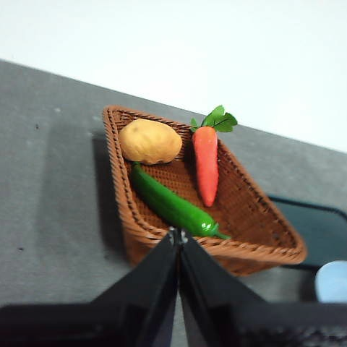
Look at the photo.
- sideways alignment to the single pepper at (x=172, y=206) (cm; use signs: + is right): -0.6
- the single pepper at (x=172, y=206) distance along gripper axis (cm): 20.5
